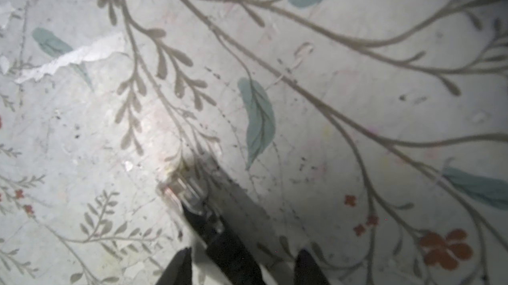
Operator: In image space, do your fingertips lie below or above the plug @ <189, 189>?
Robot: In the picture, the fingertips are below the plug @ <189, 189>.
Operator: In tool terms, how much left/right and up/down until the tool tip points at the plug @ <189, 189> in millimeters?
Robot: 17 millimeters to the left and 24 millimeters up, roughly.
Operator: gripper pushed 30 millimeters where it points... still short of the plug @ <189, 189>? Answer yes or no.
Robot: no
